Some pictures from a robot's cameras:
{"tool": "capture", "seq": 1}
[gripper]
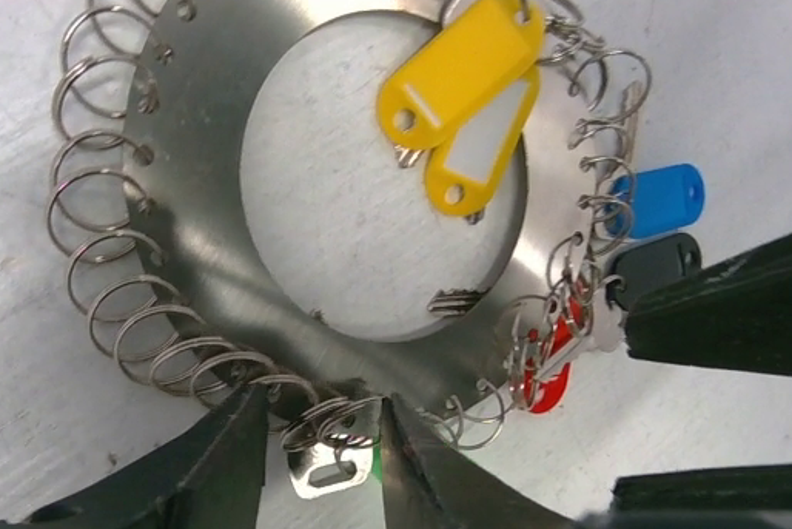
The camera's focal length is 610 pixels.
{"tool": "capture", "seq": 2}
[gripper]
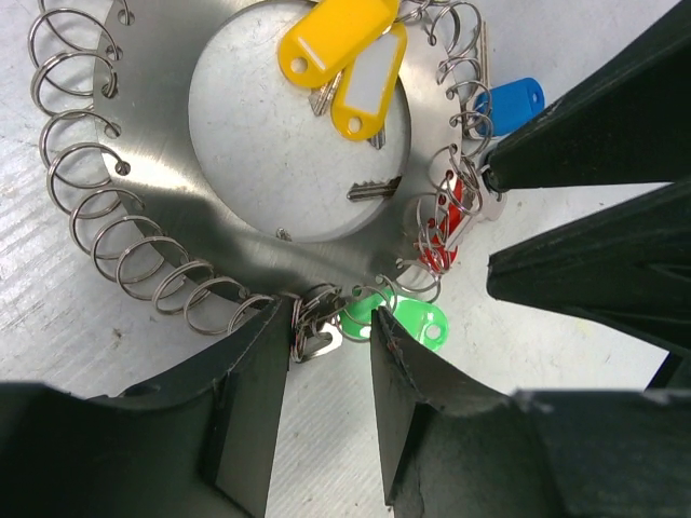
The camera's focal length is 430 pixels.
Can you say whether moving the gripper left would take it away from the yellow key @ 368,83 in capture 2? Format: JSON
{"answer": true}
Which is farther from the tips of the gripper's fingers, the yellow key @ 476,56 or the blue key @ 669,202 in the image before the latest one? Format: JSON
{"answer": "blue key"}
